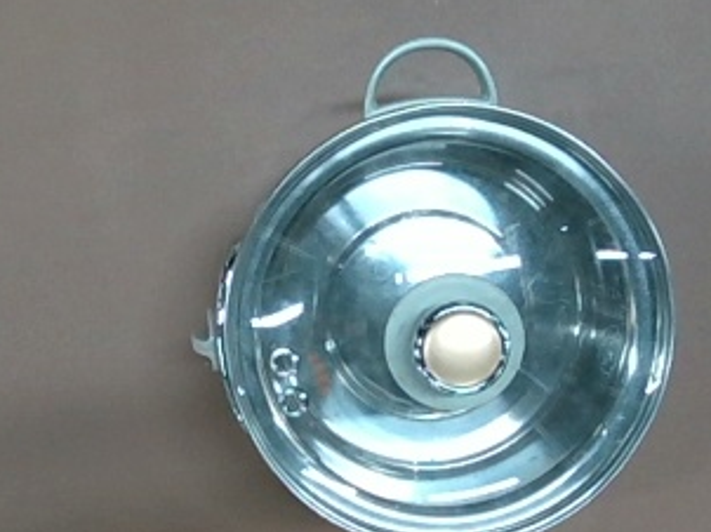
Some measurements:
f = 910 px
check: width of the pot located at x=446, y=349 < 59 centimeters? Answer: Yes.
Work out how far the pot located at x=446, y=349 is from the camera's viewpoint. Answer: 44 centimeters.
